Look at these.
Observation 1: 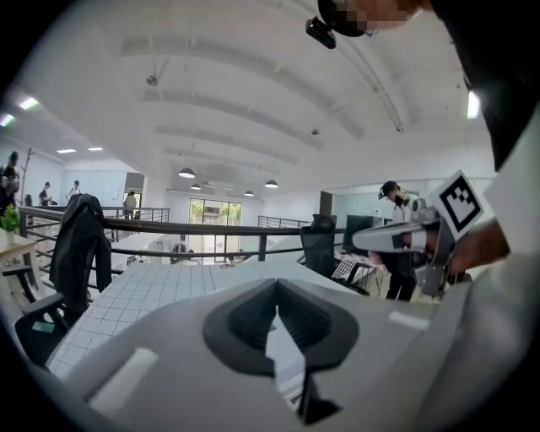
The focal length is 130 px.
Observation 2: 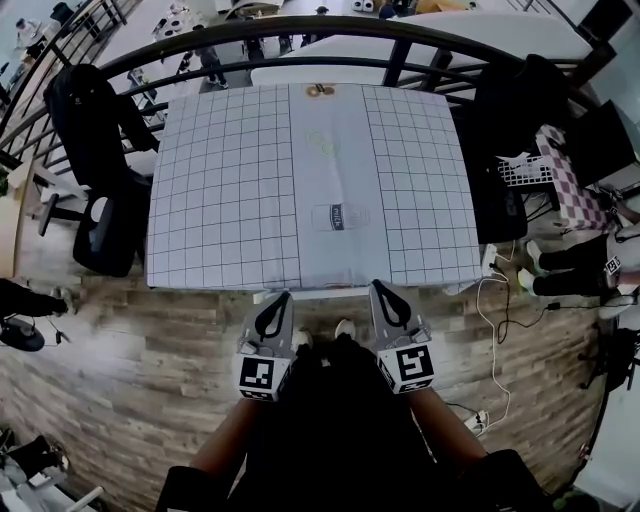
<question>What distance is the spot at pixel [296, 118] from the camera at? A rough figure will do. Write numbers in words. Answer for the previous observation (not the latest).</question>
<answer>Two hundred fifty-eight centimetres</answer>
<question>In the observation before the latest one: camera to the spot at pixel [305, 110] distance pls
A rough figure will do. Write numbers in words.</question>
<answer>Two hundred thirty-one centimetres</answer>
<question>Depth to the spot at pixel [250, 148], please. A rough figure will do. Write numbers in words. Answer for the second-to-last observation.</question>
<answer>Three hundred seventy-three centimetres</answer>
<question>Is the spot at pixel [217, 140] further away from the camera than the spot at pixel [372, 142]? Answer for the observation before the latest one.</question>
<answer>Yes</answer>
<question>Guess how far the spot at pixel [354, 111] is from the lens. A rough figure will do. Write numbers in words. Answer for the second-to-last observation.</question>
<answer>One hundred ninety-five centimetres</answer>
